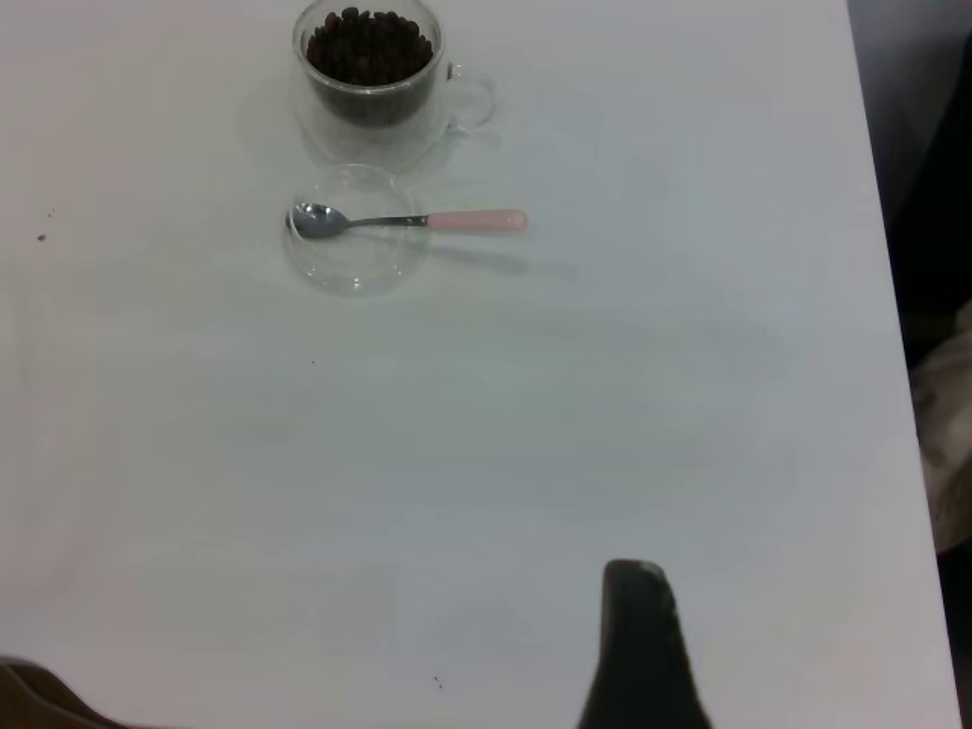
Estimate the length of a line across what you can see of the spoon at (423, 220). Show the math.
Physical size ≈ 14.4 cm
Endpoints: (292, 220), (527, 220)
Size in the image = 527 − 292 = 235 px
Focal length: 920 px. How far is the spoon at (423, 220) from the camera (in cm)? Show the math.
Distance = focal length × physical size ÷ size in the image = 920 × 14.4 ÷ 235 = 56.4 cm
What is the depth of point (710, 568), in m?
0.473
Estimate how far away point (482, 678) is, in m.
0.442
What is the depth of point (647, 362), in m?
0.531
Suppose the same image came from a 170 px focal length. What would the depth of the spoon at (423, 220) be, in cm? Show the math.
Distance = focal length × physical size ÷ size in the image = 170 × 14.4 ÷ 235 = 10.4 cm
